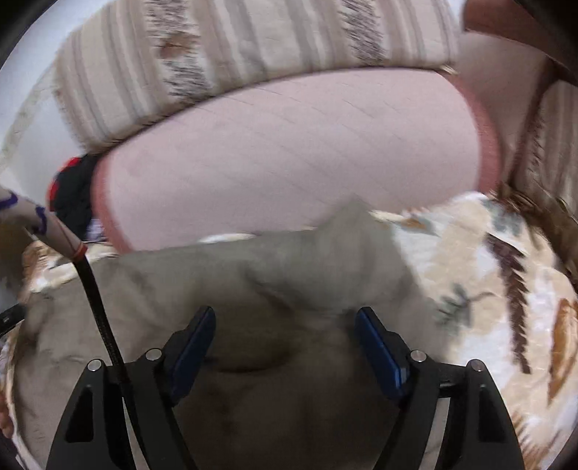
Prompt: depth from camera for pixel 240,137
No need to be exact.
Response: 27 cm

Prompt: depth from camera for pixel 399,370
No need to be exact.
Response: 6 cm

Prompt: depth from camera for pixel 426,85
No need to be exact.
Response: 25 cm

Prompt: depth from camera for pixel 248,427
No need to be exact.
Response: 8 cm

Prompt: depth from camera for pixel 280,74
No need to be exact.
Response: 27 cm

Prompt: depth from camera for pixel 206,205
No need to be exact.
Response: 30 cm

